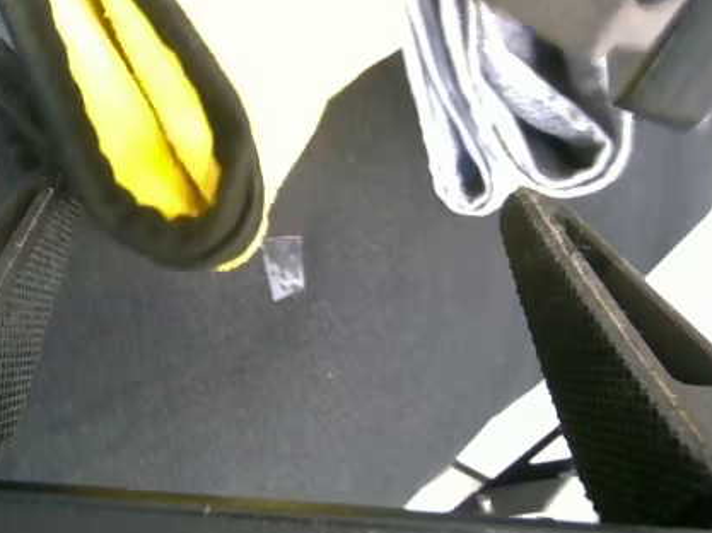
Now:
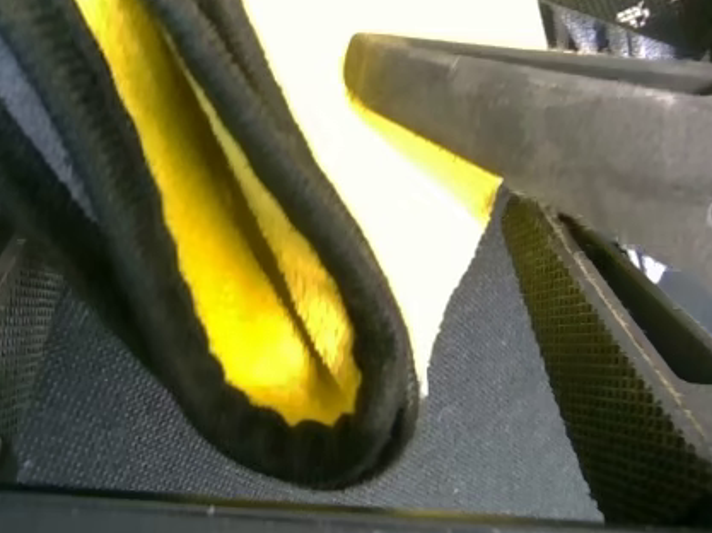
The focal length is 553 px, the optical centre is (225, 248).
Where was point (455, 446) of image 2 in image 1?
[319, 331]
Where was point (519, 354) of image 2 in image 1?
[380, 258]
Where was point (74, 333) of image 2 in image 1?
out of view
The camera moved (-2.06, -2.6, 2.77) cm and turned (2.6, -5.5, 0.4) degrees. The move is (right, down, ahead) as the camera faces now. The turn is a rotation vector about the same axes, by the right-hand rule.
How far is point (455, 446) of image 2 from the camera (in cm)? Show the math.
In image 1: (319, 331)
Lens distortion: small
With the camera's turn undone = (319, 331) rotated by (-2.6, 5.5, -0.4) degrees = (376, 358)
Parallax in y = 358 − 446 = -88 px
Pixels from centre = 358 − 248 = 110 px
Depth = (focal length × move down − pixels from centre × move ahead) / parallax = (553 × (-2.6) − 110 × 2.77) / (-88) = (-1437.8 − 304.7) / (-88) = -1742.5 / (-88) = 19.8 cm
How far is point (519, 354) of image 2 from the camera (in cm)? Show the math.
In image 1: (380, 258)
Lens distortion: small
With the camera's turn undone = (380, 258) rotated by (-2.6, 5.5, -0.4) degrees = (440, 283)
Parallax in x = 440 − 519 = -79 px
Pixels from centre = 440 − 225 = 215 px
Depth = (focal length × move right − pixels from centre × move ahead) / parallax = (553 × (-2.06) − 215 × 2.77) / (-79) = (-1139.18 − 595.55) / (-79) = -1734.73 / (-79) = 22.0 cm
